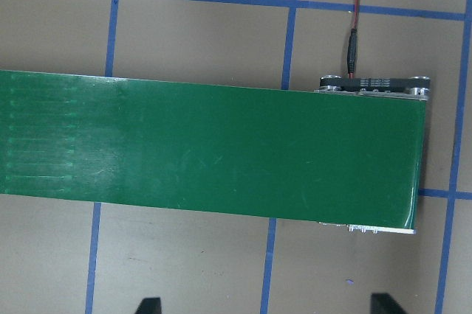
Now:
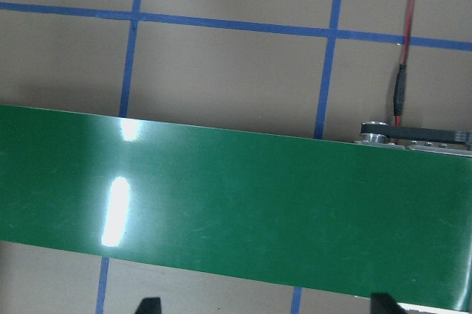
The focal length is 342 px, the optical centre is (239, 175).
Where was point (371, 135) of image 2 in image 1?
[328, 86]
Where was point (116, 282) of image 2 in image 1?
[108, 234]
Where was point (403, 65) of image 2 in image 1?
[354, 29]
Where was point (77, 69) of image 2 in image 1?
[63, 39]
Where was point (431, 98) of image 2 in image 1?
[378, 57]
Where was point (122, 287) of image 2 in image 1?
[114, 239]
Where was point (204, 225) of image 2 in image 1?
[190, 169]
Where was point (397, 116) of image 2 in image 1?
[350, 73]
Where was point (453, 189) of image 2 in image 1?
[397, 126]
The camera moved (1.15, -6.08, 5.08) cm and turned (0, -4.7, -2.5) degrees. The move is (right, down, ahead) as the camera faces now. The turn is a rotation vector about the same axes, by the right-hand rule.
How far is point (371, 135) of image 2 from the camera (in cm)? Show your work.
In image 1: (328, 86)
Lens distortion: small
With the camera's turn undone = (328, 86) rotated by (0, 4.7, 2.5) degrees = (363, 88)
Shift in y = 88 − 135 = -47 px
Pixels from centre = 88 − 175 = -87 px
Depth = (focal length × move down − pixels from centre × move ahead) / shift = (342 × (-6.08) − (-87) × 5.08) / (-47) = (-2079.36 − (-441.96)) / (-47) = -1637.4 / (-47) = 34.8 cm
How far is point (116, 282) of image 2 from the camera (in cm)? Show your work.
In image 1: (108, 234)
Lens distortion: small
With the camera's turn undone = (108, 234) rotated by (0, 4.7, 2.5) degrees = (137, 227)
Shift in y = 227 − 282 = -55 px
Pixels from centre = 227 − 175 = 52 px
Depth = (focal length × move down − pixels from centre × move ahead) / shift = (342 × (-6.08) − 52 × 5.08) / (-55) = (-2079.36 − 264.16) / (-55) = -2343.52 / (-55) = 42.6 cm
